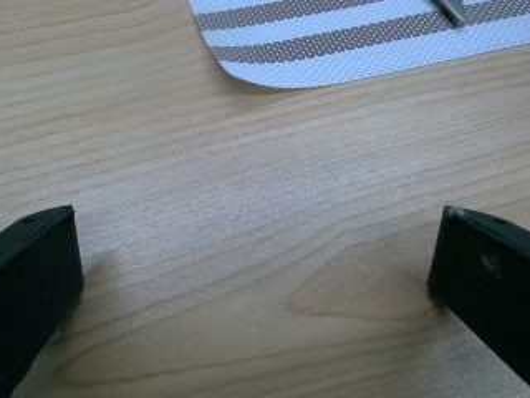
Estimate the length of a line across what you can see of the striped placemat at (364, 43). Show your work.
True size: about 12.1 cm
Edges: (207, 43), (522, 43)
Apparent size = 522 - 207 = 315 px
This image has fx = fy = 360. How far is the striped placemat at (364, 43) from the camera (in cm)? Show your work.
Distance = focal length * true size / apparent size = 360 * 12.1 / 315 = 13.8 cm
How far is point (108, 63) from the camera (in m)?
0.133
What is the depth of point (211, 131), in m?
0.119
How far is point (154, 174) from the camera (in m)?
0.112
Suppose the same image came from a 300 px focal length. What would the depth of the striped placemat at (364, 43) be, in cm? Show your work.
Distance = focal length * true size / apparent size = 300 * 12.1 / 315 = 11.5 cm
